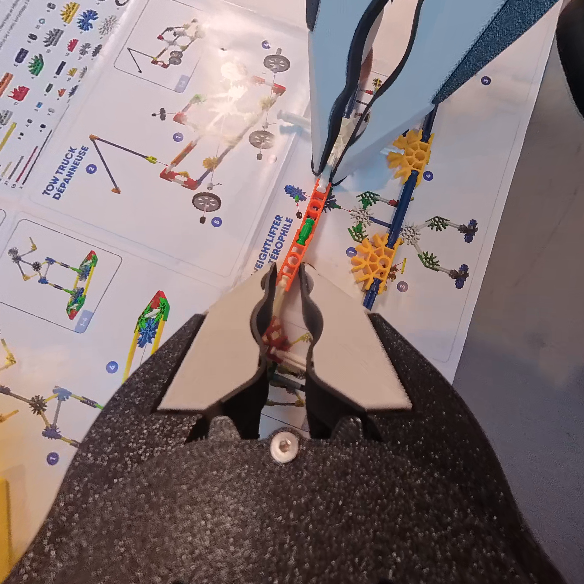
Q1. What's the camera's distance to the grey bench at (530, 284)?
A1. 155 mm

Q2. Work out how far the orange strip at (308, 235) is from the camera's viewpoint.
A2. 151 mm

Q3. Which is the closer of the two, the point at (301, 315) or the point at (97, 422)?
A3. the point at (97, 422)

